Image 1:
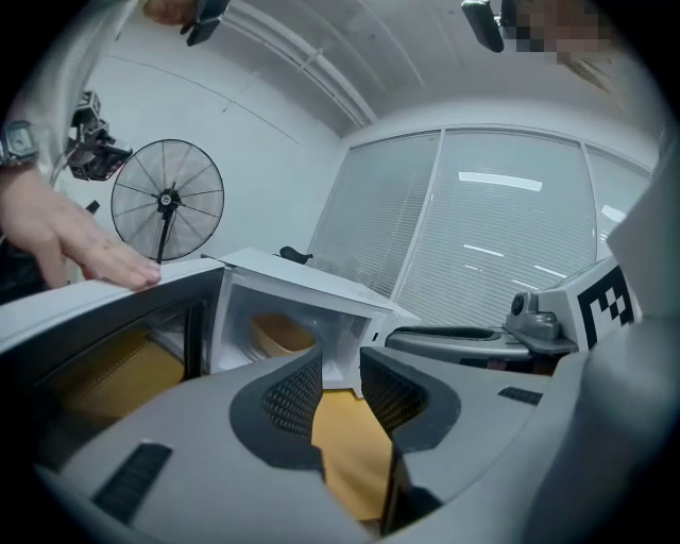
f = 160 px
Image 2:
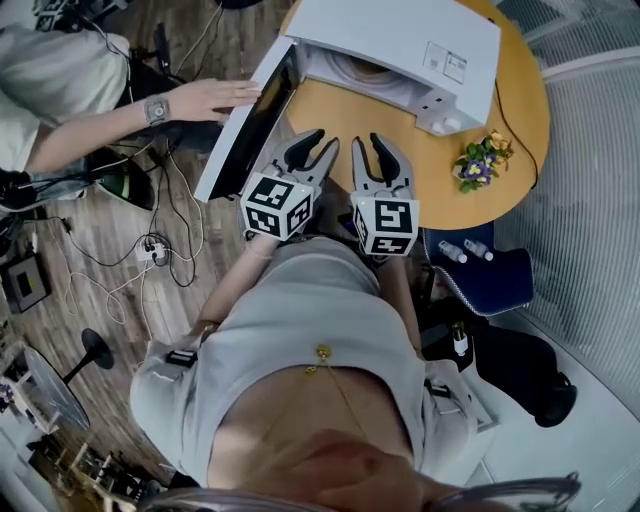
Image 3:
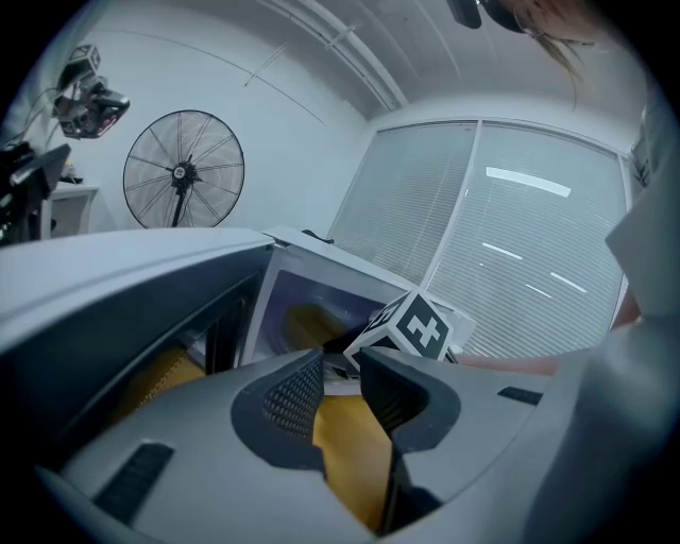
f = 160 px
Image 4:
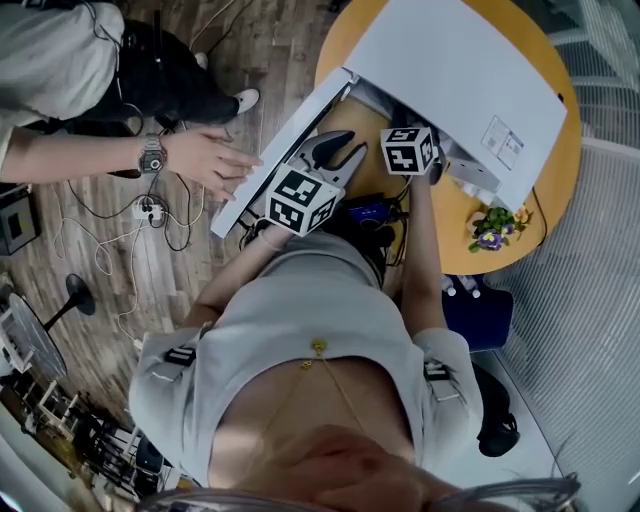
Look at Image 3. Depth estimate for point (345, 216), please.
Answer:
~1549 mm
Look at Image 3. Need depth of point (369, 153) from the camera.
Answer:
~1514 mm
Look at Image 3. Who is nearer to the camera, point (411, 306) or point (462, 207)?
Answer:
point (411, 306)
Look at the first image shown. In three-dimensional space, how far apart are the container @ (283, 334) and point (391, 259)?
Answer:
~877 mm
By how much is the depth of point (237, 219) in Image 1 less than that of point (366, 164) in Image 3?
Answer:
209 mm
